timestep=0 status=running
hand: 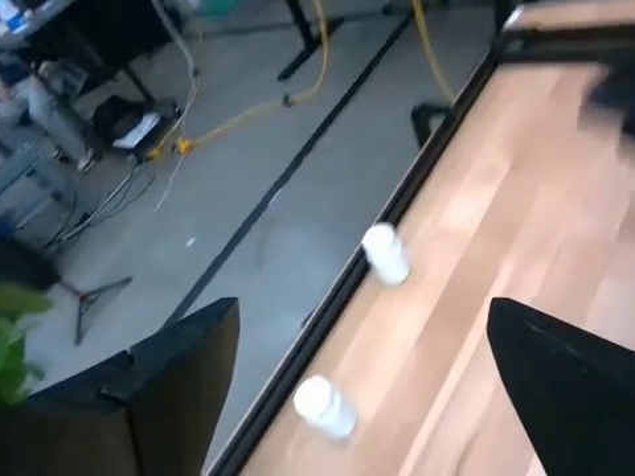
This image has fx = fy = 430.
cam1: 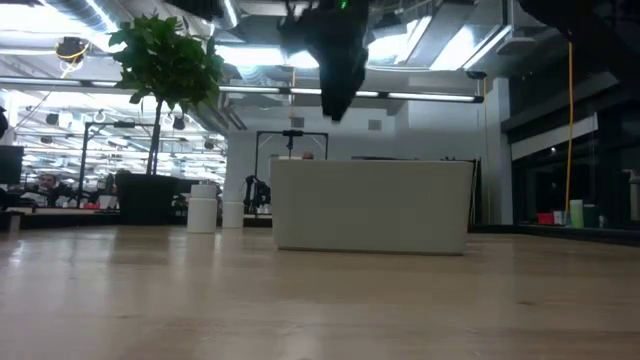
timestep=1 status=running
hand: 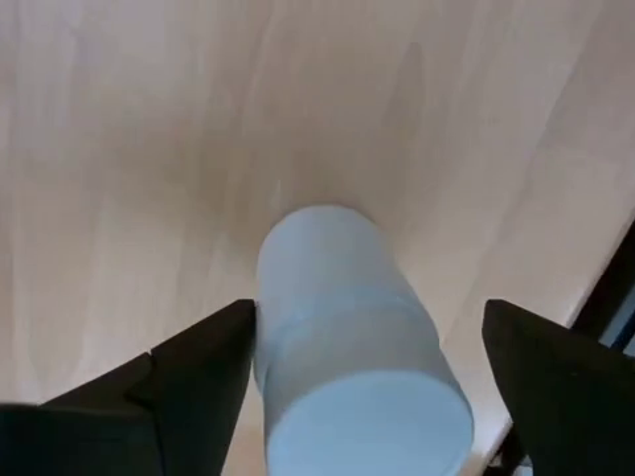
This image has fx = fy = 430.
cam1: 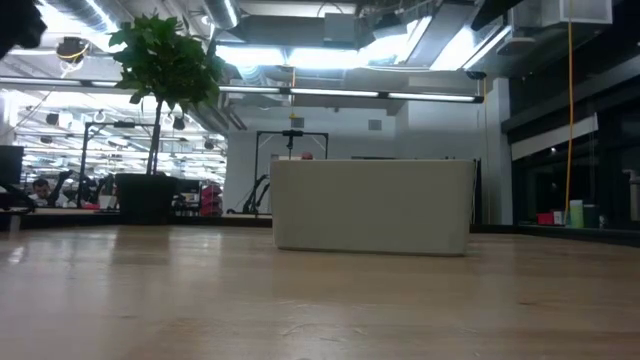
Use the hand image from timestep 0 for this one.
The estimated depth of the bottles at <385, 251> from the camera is 0.49 m.
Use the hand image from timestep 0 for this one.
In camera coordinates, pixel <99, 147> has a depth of 3.16 m.
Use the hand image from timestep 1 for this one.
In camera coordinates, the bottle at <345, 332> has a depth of 0.08 m.
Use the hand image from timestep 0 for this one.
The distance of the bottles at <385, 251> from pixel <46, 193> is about 3.15 m.
